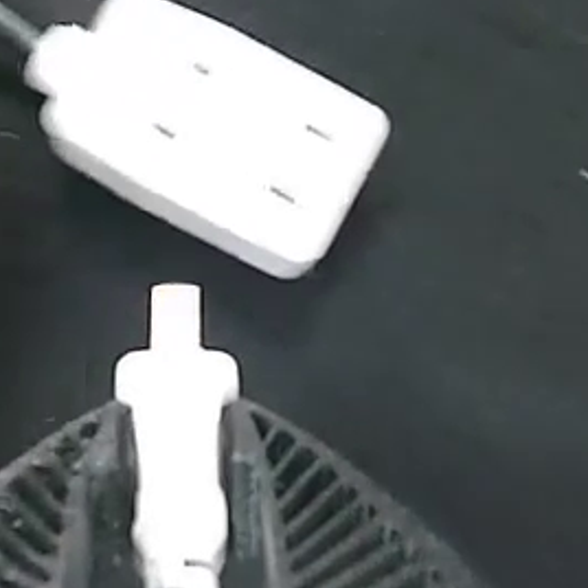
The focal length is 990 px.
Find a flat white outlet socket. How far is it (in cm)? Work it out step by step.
Pixel: (211, 128)
Edge pixels: (37, 43), (353, 201)
Size in pixels = sqrt((353 - 37)**2 + (201 - 43)**2) = 353 px
Real size ~ 5.8 cm
Depth = focal length * real size / size in pixels = 990 * 5.8 / 353 = 16.3 cm
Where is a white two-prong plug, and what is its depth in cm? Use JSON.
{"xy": [174, 450], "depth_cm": 12.6}
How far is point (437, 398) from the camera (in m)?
0.17
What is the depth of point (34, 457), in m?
0.11
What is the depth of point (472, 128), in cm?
17.7
